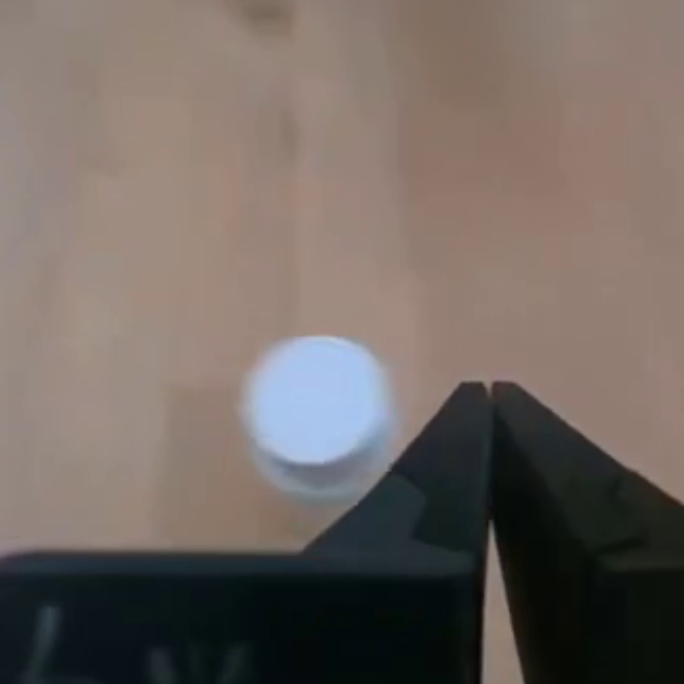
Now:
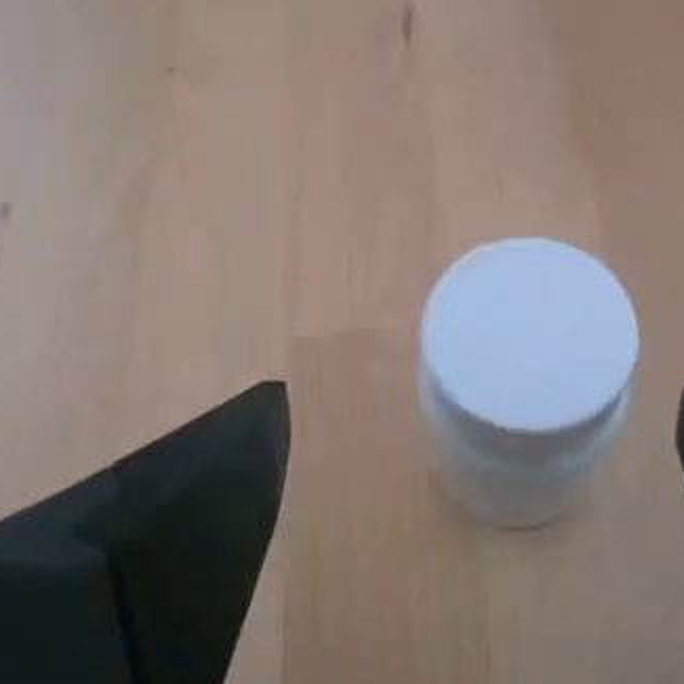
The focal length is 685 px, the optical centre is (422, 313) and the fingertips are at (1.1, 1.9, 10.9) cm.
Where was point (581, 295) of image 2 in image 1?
[343, 381]
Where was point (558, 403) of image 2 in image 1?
[328, 446]
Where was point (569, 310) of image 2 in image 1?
[341, 386]
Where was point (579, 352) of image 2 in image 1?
[344, 414]
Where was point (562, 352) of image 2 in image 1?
[334, 414]
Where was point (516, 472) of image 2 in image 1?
[307, 491]
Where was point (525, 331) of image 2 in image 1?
[313, 399]
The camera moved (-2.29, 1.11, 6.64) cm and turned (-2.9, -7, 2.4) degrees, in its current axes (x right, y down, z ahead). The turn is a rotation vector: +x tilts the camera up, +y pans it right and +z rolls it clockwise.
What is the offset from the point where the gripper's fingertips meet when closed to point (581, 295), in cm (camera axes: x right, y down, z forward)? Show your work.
Same point in image 1: (343, 381)
Lens distortion: small
Corrected for the turn = (343, 381) rotated by (2.9, 7, -2.4) degrees = (429, 347)
Parallax in x = 429 - 581 = -152 px
Pixels from centre = 429 - 422 = 7 px
Depth = (focal length * move right - pixels from centre * move ahead) / parallax = (685 * (-2.29) - 7 * 6.64) / (-152) = (-1568.65 - 46.48) / (-152) = -1615.13 / (-152) = 10.6 cm
Right of the camera = (x - centre x) * depth / focal length = (581 - 422) * 10.6 / 685 = 2.5 cm
Down from the camera = (y - centre y) * depth / focal length = (295 - 313) * 10.6 / 685 = -0.3 cm
Offset = (right, down, depth) - fingertips = (2.5, -0.3, 10.6) - (1.1, 1.9, 10.9) = (1.4, -2.2, -0.3) cm
Is that point where the fingertips would close? no
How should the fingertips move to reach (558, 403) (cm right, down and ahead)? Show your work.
Same point in image 1: (328, 446)
Lens distortion: small
Corrected for the turn = (328, 446) rotated by (2.9, 7, -2.4) degrees = (418, 411)
Parallax in x = 418 - 558 = -140 px
Pixels from centre = 418 - 422 = -4 px
Depth = (focal length * move right - pixels from centre * move ahead) / parallax = (685 * (-2.29) - (-4) * 6.64) / (-140) = (-1568.65 - (-26.56)) / (-140) = -1542.09 / (-140) = 11.0 cm
Right of the camera = (x - centre x) * depth / focal length = (558 - 422) * 11.0 / 685 = 2.2 cm
Down from the camera = (y - centre y) * depth / focal length = (403 - 313) * 11.0 / 685 = 1.4 cm
Offset = (right, down, depth) - fingertips = (2.2, 1.4, 11.0) - (1.1, 1.9, 10.9) = (1.1, -0.5, 0.1) cm
Is that point where the fingertips would close? yes
